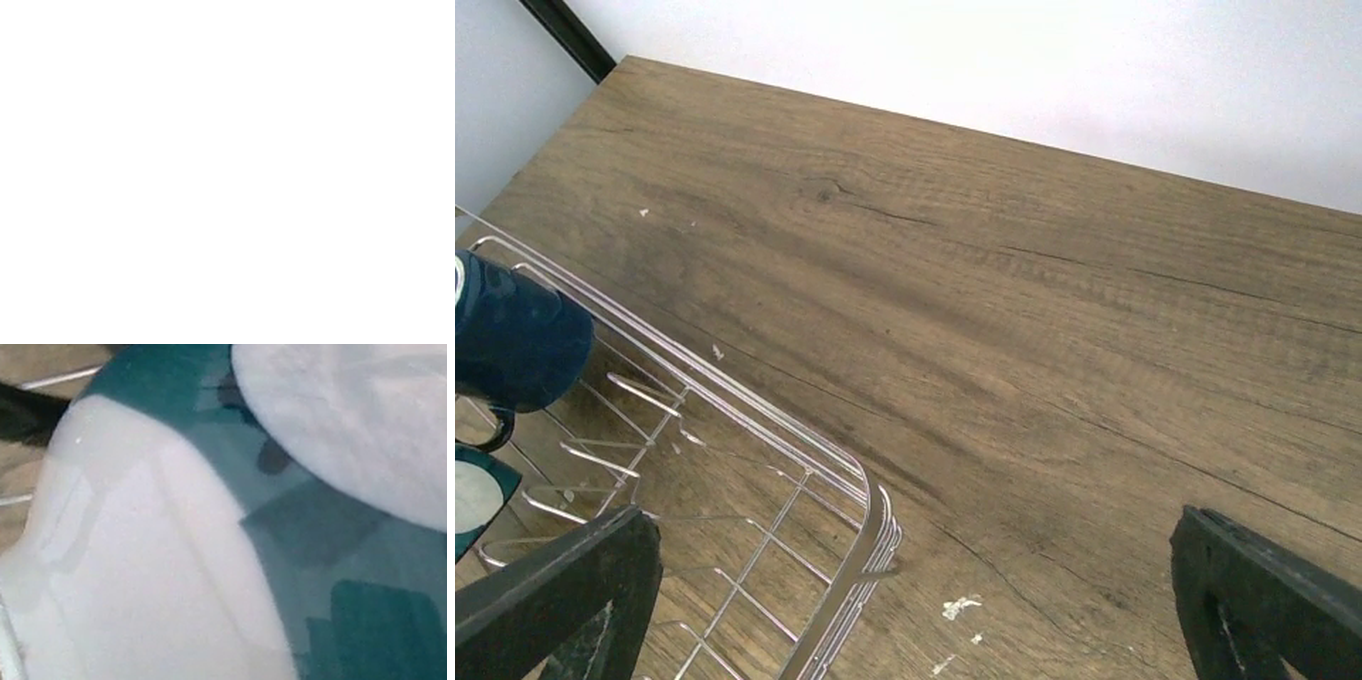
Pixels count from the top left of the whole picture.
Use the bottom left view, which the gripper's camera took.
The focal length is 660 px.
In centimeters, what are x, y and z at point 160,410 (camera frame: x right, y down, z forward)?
(-0.7, -1.1, 7.5)

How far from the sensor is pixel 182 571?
0.070 m

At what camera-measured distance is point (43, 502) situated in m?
0.087

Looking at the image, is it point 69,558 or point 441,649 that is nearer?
point 441,649

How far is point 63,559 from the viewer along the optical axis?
81mm

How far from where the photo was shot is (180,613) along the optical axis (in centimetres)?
7.1

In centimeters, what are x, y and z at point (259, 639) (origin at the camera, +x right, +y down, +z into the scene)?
(0.4, 1.2, 6.5)

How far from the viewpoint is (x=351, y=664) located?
0.202ft

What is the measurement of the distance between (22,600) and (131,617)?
0.017 metres

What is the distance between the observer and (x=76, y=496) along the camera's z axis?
0.263ft

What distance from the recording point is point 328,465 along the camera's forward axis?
0.221 feet

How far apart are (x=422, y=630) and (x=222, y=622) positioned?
0.020m

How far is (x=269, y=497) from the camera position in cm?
6.7

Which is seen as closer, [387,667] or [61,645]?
[387,667]

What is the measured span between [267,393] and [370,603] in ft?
0.084

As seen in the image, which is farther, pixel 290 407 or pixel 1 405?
pixel 1 405

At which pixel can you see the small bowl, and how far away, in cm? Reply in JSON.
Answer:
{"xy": [445, 575], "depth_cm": 6.1}
